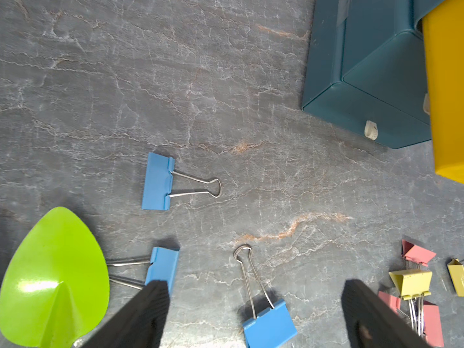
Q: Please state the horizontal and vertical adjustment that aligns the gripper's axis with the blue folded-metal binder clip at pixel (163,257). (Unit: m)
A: Move the gripper 0.083m to the left and 0.075m down.
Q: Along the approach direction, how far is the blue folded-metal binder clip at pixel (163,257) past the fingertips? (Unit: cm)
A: 8.5cm or so.
